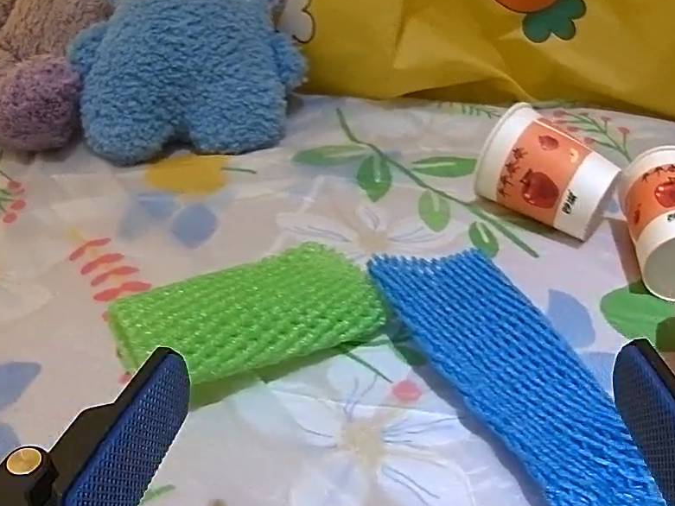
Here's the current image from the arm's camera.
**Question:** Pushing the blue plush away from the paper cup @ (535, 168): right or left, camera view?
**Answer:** left

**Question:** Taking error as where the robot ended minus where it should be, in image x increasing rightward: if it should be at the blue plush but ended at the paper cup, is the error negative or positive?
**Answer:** positive

